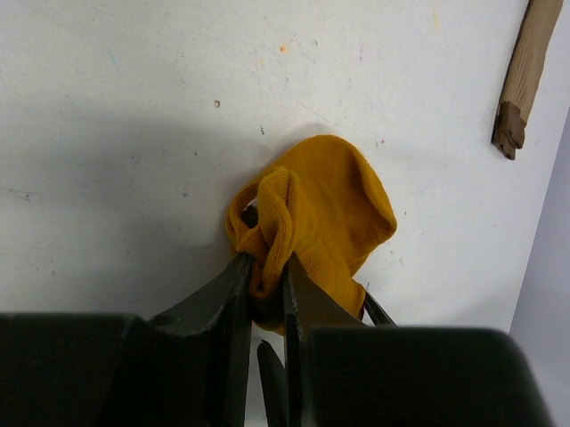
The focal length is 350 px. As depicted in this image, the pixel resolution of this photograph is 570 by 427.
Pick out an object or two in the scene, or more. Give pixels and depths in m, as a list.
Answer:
- olive-brown sock (525, 72): 0.345 m
- bunched mustard-orange sock (334, 200): 0.178 m

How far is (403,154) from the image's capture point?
24.6 centimetres

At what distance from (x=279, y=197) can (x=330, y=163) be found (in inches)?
2.01

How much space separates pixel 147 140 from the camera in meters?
0.130

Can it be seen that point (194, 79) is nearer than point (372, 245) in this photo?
Yes

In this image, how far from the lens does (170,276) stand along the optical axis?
0.148 meters

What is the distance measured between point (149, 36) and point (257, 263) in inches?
3.58

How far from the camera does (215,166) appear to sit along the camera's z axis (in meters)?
0.151

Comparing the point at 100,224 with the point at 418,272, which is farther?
the point at 418,272

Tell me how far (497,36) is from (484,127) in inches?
3.10

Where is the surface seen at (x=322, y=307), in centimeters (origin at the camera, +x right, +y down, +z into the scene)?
(1.0, 2.2, 8.5)

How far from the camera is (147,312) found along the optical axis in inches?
5.68

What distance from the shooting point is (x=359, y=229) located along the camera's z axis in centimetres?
18.9

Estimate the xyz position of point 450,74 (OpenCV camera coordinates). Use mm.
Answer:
(128, -109, 266)

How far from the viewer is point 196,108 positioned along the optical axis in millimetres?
140

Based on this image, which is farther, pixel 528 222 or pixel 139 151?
pixel 528 222

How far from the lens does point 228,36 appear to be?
0.142 meters

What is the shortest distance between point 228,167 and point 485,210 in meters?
0.336
